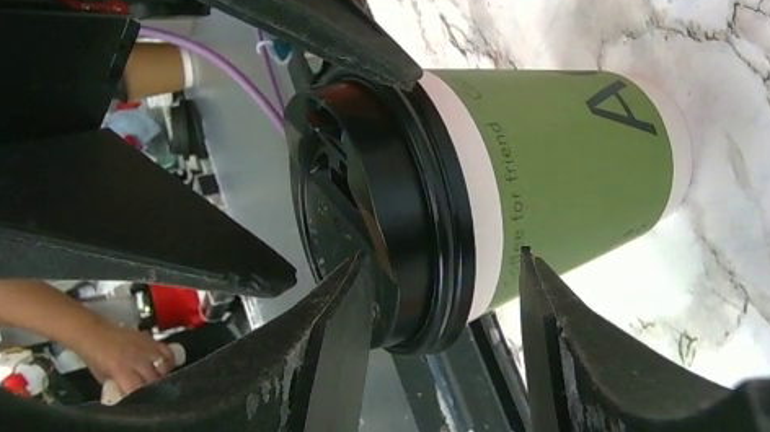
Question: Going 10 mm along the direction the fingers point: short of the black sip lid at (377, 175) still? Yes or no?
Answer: Yes.

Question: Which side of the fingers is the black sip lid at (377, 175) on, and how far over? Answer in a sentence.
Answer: Lining my fingers up with the black sip lid at (377, 175) takes a sideways move of 0.7 in to the left.

